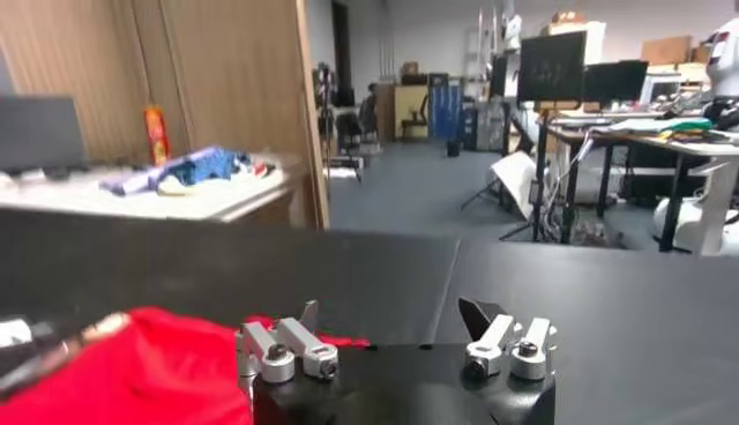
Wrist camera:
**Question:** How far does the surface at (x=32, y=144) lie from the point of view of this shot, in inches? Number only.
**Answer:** 49.7

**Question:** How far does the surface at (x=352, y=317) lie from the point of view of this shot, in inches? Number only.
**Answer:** 15.6

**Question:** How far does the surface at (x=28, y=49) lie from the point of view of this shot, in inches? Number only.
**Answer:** 61.3

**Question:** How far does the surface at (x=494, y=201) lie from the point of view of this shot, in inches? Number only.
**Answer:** 139.3

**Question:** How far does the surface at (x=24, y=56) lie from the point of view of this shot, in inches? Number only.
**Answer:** 61.3

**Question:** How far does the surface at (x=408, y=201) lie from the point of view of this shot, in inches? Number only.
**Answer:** 146.3

